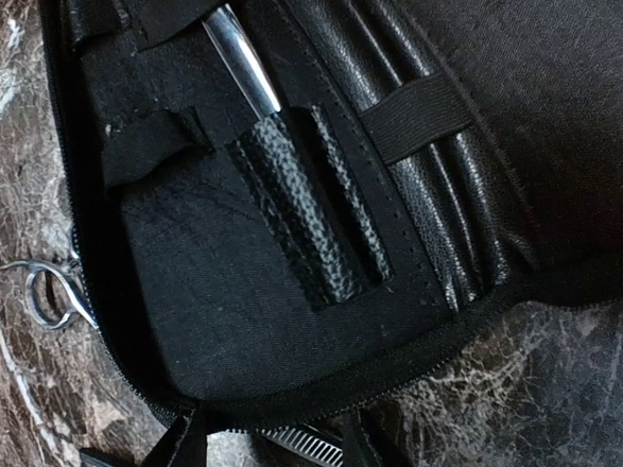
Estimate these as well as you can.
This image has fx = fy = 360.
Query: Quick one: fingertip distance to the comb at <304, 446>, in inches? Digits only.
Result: 0.7
